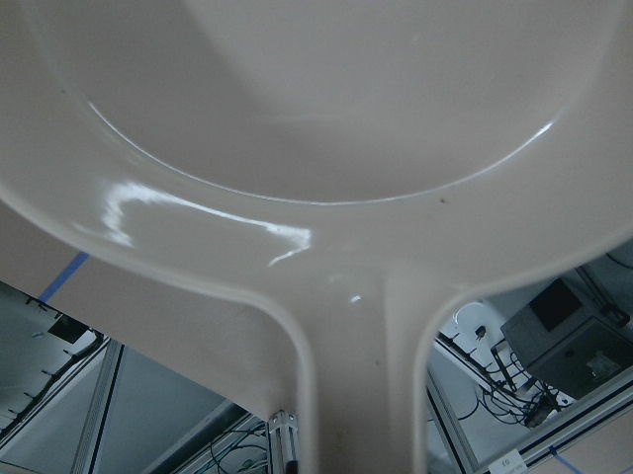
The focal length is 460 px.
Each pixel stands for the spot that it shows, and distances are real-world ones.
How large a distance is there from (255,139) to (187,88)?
1.12 inches

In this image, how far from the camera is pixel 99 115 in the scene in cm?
14.9

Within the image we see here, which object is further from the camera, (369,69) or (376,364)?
(369,69)

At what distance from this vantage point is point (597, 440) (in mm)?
849

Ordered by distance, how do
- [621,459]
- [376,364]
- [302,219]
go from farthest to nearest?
[621,459], [302,219], [376,364]

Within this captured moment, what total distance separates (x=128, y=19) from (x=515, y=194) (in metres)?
0.138

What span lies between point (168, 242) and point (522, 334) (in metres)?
1.321

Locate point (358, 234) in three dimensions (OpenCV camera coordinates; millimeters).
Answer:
(13, -2, 145)

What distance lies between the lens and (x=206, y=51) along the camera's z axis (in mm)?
158

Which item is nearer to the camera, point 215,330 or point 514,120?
point 514,120

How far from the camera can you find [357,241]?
142 millimetres

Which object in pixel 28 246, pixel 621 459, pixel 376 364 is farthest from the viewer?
pixel 621 459

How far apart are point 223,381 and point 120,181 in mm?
546

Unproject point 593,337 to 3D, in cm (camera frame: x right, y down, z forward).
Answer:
(71.1, 25.1, 117.8)

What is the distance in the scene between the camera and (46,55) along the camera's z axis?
140 millimetres

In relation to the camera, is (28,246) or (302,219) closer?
(302,219)

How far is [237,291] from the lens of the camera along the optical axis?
0.115m

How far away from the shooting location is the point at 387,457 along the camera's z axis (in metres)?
0.102

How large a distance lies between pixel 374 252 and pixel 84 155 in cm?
9.1

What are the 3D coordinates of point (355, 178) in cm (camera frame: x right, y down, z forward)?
(1.3, -2.1, 15.9)

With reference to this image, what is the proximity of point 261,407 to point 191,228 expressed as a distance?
0.591 meters

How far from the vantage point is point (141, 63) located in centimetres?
15.2

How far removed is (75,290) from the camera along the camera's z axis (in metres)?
0.532
